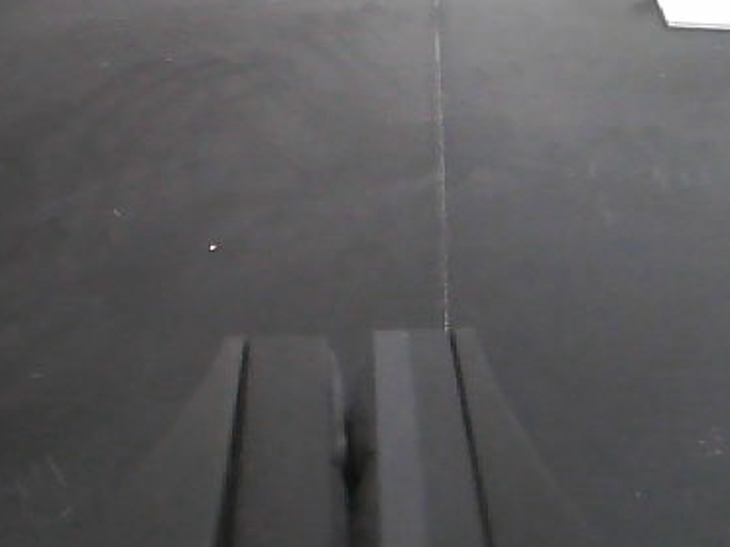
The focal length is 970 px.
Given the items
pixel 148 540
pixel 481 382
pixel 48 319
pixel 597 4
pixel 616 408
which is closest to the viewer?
pixel 148 540

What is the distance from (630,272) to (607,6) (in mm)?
267

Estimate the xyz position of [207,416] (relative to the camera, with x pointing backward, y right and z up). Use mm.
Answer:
(-98, -16, -14)

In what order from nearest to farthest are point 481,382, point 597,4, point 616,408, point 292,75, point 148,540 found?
point 148,540
point 481,382
point 616,408
point 292,75
point 597,4

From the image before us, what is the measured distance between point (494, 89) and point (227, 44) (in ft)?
0.504

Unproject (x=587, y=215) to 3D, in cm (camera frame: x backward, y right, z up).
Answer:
(-41.5, 9.5, 2.5)

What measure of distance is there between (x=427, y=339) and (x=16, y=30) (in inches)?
19.77

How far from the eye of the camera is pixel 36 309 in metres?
0.356

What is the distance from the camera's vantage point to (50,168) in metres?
0.430

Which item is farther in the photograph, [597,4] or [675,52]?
[597,4]

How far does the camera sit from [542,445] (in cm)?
31.7

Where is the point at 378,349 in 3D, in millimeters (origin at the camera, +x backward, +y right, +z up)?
(-106, 1, -8)

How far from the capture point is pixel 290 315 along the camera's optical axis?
360mm

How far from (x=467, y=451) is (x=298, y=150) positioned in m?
0.367

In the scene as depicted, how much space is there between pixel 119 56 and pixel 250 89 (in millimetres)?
84

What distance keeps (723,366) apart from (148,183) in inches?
9.56

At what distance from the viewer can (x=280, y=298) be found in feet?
1.201

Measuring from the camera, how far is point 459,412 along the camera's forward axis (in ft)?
0.319

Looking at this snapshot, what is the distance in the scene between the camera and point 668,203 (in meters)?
0.424

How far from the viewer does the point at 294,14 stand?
0.571m

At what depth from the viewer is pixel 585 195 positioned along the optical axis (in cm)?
42.7

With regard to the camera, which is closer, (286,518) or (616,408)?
(286,518)

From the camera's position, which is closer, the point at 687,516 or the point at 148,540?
the point at 148,540
